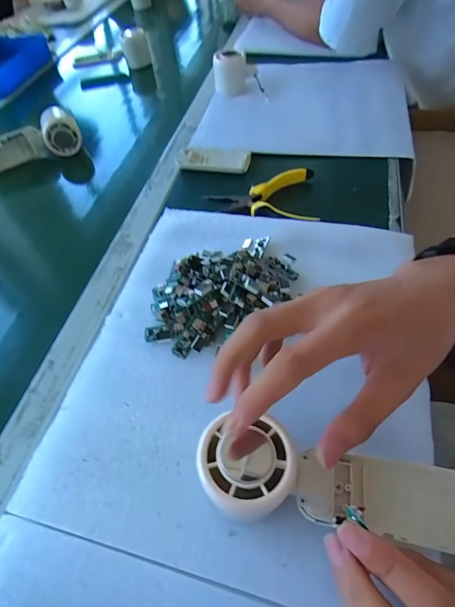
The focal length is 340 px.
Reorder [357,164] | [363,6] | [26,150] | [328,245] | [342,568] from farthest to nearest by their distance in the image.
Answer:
[363,6], [26,150], [357,164], [328,245], [342,568]

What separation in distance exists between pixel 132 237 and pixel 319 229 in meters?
0.23

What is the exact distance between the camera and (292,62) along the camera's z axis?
0.70 metres

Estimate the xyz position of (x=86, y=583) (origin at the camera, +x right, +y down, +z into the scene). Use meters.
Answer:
(-0.086, 0.170, 0.199)

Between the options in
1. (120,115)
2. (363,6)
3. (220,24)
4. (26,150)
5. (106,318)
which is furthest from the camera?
(120,115)

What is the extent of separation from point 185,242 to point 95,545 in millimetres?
284

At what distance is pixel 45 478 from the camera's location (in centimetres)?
23.5

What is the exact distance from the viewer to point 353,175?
470 mm

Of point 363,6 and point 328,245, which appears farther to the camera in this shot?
point 363,6

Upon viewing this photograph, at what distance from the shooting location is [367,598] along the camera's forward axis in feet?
0.48

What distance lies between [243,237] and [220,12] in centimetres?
88.3

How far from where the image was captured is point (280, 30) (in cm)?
81.5

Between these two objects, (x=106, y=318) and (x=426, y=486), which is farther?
(x=106, y=318)

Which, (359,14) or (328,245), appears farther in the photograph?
(359,14)

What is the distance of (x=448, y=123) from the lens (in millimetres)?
710

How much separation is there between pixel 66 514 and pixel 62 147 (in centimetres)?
54.3

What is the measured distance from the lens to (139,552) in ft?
0.68

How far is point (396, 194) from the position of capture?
0.45 meters

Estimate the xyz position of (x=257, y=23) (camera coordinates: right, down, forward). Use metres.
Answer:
(0.071, -0.676, 0.856)

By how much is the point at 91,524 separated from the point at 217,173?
0.44 m

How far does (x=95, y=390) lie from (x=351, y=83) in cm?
73.9

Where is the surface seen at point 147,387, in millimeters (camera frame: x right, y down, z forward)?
(-66, 68, 273)

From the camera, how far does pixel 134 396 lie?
0.27 meters
